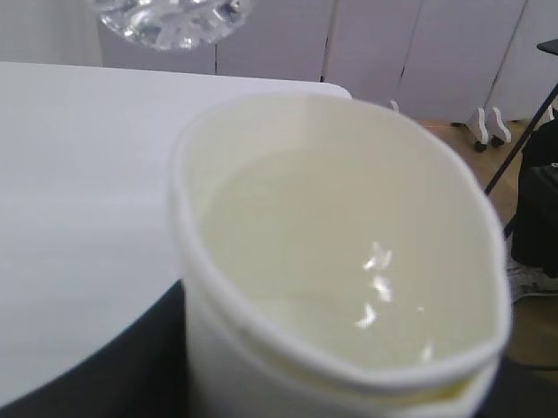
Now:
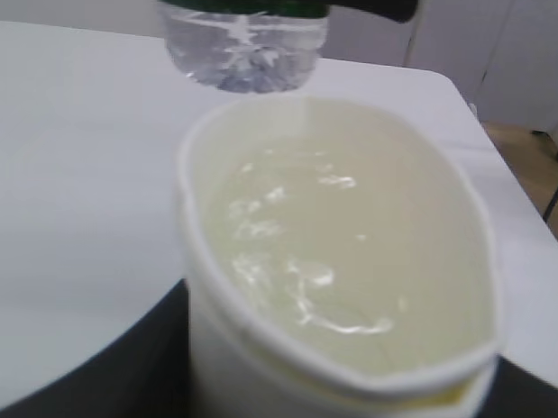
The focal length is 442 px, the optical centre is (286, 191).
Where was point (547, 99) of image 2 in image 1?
[462, 92]
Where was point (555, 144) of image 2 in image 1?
[474, 135]
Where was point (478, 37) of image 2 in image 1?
[392, 36]
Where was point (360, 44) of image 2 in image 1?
[278, 48]
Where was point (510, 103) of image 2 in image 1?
[429, 98]
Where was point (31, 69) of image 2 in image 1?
out of view
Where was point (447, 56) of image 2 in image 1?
[365, 56]
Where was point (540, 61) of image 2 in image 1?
[452, 56]
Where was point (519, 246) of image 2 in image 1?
hidden
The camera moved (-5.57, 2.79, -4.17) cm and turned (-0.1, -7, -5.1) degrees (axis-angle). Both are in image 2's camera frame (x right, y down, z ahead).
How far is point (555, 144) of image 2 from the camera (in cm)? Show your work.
In image 1: (474, 135)
Lens distortion: small
With the camera's turn undone = (474, 135) rotated by (0.1, 7, 5.1) degrees = (546, 151)
Parallax in x = 546 - 555 = -9 px, too small to triangulate
Estimated depth: about 184.9 cm
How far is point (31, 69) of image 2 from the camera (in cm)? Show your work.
In image 1: out of view, so can't triangulate
Estimated depth: about 45.2 cm
